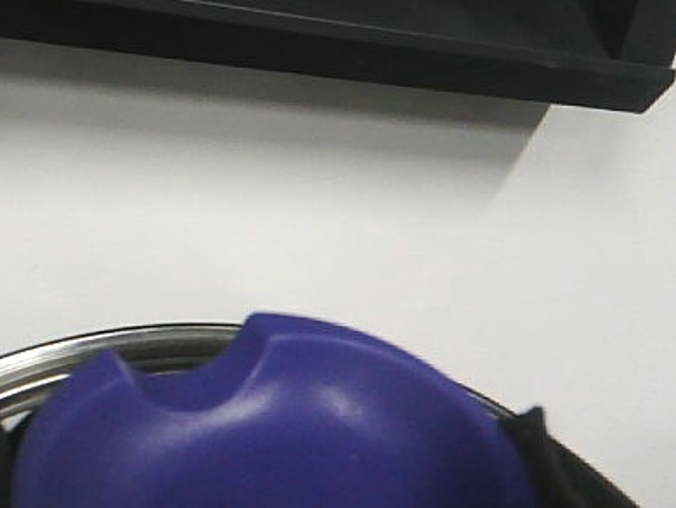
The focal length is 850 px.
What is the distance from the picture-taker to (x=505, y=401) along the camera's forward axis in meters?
0.538

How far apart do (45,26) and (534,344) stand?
0.355 m

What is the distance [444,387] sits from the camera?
0.364 feet

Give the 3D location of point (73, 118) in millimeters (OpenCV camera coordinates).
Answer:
(-118, -60, 373)

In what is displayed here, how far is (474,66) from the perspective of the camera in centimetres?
38.1

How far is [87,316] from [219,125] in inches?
4.39

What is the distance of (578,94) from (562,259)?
0.138m

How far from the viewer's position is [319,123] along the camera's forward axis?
0.430 m

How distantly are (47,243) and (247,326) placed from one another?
0.983ft

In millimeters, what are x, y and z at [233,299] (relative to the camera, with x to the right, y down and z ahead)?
(-54, 23, 438)

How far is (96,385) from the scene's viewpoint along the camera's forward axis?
101mm

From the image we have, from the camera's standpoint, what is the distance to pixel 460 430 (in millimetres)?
107

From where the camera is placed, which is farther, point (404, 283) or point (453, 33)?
point (404, 283)

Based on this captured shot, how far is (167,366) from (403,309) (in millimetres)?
300

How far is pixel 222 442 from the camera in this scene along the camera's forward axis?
0.102 metres

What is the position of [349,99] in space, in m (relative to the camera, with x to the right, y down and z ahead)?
(0.006, -0.079, 0.434)

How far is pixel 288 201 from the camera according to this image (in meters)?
0.435

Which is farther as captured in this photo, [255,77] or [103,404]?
[255,77]

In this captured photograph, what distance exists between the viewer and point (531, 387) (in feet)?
1.783

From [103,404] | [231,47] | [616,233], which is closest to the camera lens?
[103,404]

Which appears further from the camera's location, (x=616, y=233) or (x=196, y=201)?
(x=616, y=233)

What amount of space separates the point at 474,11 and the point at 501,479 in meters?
0.320

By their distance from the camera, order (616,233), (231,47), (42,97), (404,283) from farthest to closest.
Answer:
(616,233) → (404,283) → (42,97) → (231,47)
